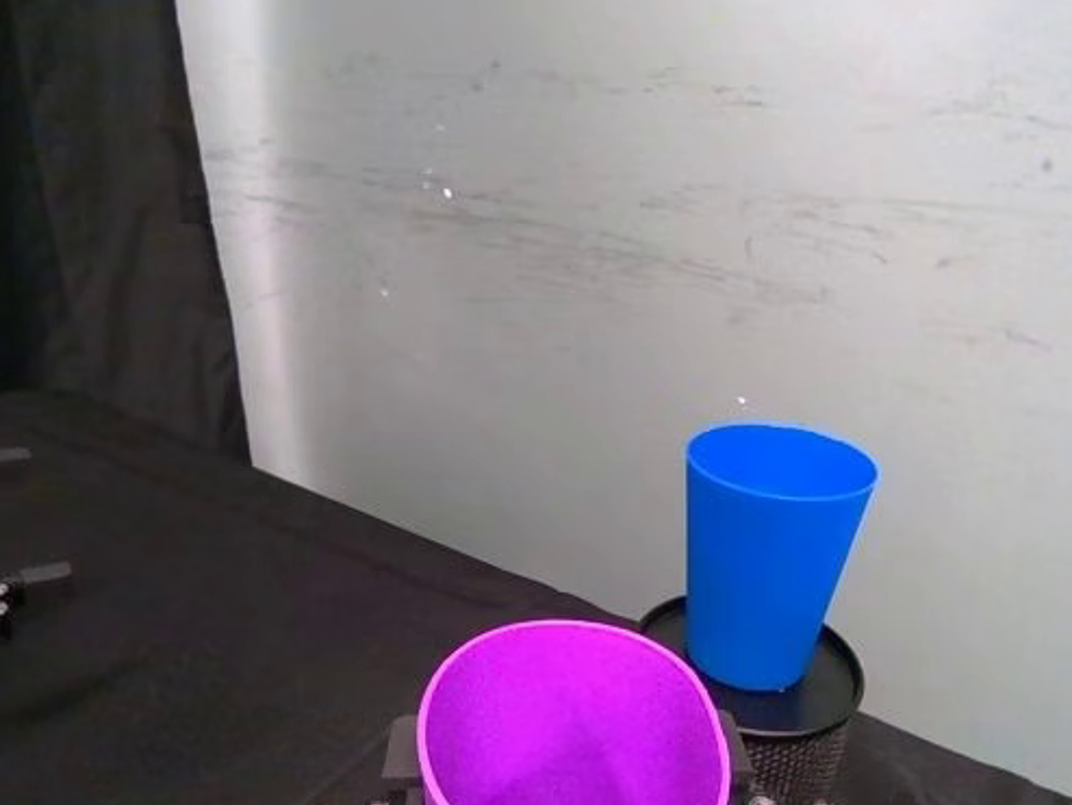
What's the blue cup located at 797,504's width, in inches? About 2 inches.
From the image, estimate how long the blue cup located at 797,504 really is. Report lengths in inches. About 4 inches.
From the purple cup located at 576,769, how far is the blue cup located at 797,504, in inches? About 5 inches.
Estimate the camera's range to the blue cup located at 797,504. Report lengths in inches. About 10 inches.
